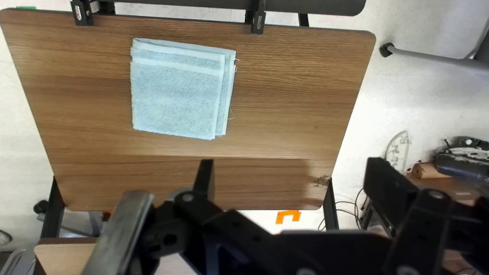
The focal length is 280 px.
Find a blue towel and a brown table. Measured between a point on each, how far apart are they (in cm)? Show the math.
Blue towel: at (177, 91), depth ≈ 49.5 cm
Brown table: at (279, 96), depth ≈ 53.1 cm
Offset in the image plane ≈ 18.3 cm
Depth offset = 53.1 − 49.5 = 3.6 cm
Total distance = √(offset in the image plane² + depth offset²) = √(18.3² + 3.6²) = 18.7 cm
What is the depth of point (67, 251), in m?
0.56
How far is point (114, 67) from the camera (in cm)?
48.7
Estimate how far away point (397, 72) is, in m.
1.29
